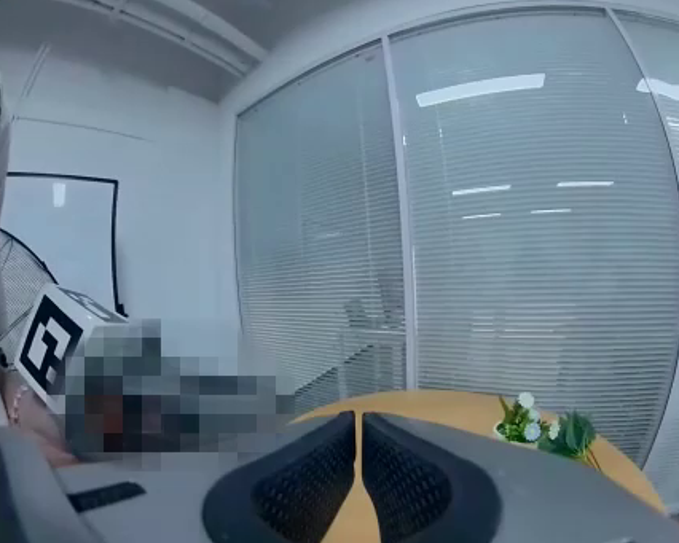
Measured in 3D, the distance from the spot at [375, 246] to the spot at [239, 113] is 1.42 m.
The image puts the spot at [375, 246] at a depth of 1.06 m.
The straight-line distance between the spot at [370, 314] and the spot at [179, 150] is 1.61 m.
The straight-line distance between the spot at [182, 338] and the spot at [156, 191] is 0.90 m.
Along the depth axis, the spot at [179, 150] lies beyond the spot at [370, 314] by 0.31 m.
